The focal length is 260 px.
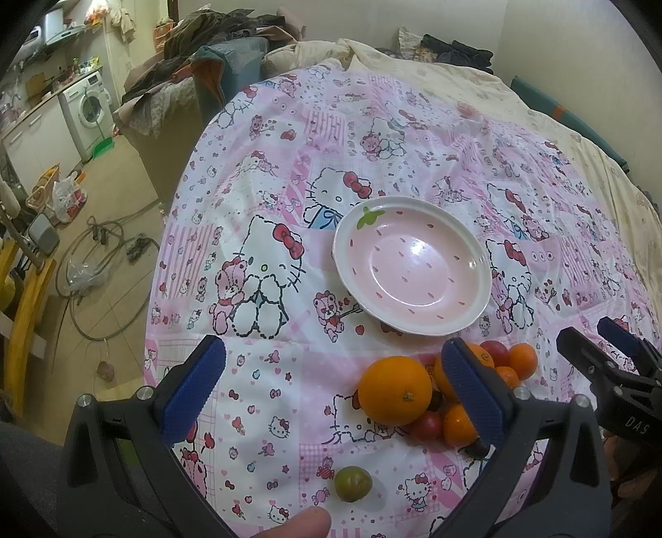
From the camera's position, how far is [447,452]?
0.562 ft

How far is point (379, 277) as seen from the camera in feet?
0.945

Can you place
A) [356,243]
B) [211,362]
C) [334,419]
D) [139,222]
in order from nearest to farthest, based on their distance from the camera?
[211,362], [334,419], [356,243], [139,222]

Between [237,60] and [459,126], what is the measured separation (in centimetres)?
50.8

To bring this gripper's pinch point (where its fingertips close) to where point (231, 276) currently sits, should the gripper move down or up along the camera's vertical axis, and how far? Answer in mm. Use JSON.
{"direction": "up", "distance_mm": 24}

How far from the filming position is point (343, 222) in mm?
299

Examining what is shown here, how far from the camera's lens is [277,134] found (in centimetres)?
39.9

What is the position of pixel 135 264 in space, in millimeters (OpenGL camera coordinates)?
(-812, 5, -818)

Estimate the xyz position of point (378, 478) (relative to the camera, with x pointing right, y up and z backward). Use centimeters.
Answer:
(3.8, -17.8, -15.7)

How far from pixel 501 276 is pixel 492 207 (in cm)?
15.5

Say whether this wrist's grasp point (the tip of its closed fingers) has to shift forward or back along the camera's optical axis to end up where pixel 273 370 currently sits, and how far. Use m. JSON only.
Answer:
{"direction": "forward", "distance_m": 0.070}

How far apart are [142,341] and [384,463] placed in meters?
0.869

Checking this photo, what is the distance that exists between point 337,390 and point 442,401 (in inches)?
3.93

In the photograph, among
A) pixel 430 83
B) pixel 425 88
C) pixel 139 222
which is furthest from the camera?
pixel 139 222

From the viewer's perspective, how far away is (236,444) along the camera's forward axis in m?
0.158

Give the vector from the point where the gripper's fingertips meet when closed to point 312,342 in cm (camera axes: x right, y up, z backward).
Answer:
(-1.7, -3.3, -8.8)

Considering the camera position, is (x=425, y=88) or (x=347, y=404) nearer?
(x=347, y=404)

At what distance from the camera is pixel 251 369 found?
0.195 m

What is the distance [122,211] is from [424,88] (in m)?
1.489

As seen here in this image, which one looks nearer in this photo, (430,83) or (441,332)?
(441,332)

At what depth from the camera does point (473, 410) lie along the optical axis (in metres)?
0.069

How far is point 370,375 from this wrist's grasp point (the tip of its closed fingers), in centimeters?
9.3

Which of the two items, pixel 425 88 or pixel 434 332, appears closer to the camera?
pixel 434 332

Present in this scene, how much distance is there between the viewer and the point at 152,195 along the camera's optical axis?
1.024m

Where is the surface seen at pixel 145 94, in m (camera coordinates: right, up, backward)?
(-0.503, 0.462, -0.426)

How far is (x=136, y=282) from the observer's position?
780mm

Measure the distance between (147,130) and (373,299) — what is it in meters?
0.725
